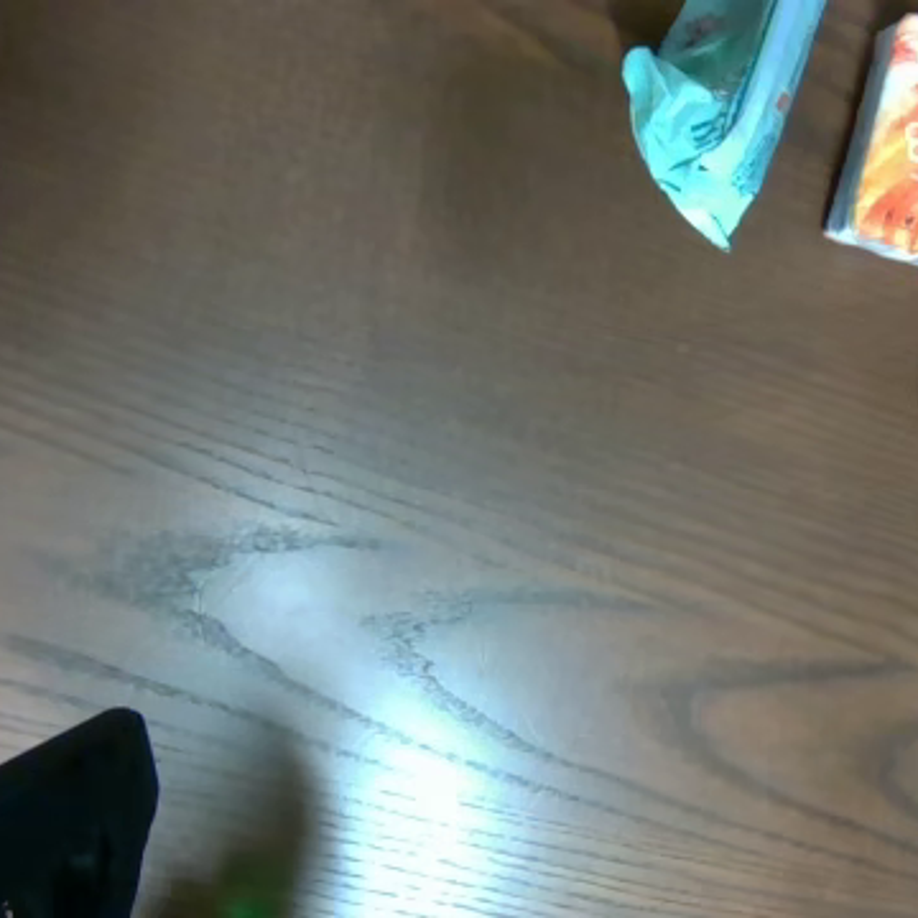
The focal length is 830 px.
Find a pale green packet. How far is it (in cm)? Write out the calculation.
Position in the image: (710, 87)
Edge pixels: (624, 70), (782, 127)
Size in the image = sqrt((782 - 624)**2 + (127 - 70)**2) = 168 px
Real size ~ 5.6 cm
Depth = focal length * real size / size in the image = 830 * 5.6 / 168 = 27.7 cm
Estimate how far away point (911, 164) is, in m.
0.28
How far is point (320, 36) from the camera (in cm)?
27.7
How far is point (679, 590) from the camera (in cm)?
32.8
